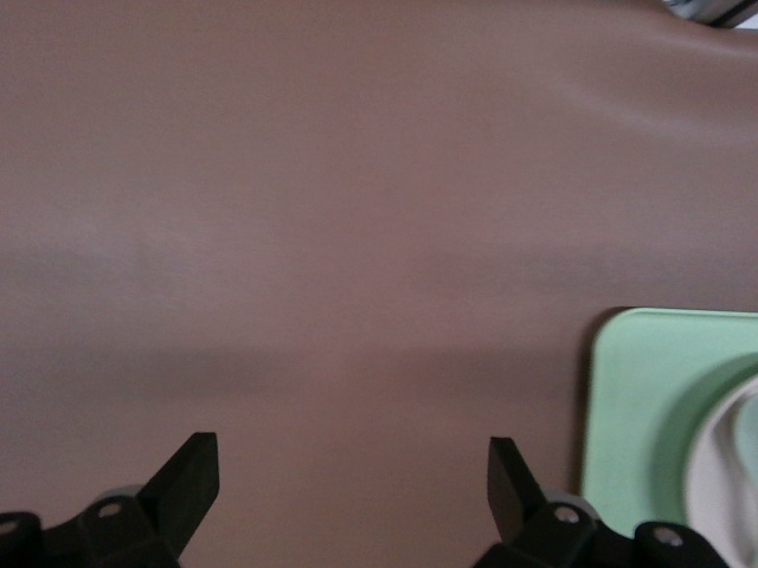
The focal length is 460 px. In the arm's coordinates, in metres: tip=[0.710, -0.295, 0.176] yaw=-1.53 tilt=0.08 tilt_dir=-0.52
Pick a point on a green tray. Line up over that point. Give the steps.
Green tray: pixel (665, 363)
Where the gripper would land: (359, 368)
Offset right in the picture: about 0.234 m
Offset up in the picture: about -0.003 m
Picture right, in the arm's axes = (cos(yaw), sin(yaw)) = (cos(-1.53), sin(-1.53)) = (0.041, -0.999)
Picture up, in the arm's axes = (-sin(yaw), cos(yaw)) = (0.999, 0.041)
Move = offset right * picture right + offset up * picture up = 0.234 * (0.041, -0.999) + (-0.003) * (0.999, 0.041) = (0.007, -0.234) m
Goal = tip + move = (0.710, -0.295) + (0.007, -0.234) = (0.717, -0.529) m
Length of the move = sqrt(0.007^2 + (-0.234)^2) = 0.234 m
Already lined up (within 0.02 m)? 0.234 >= 0.02, so no
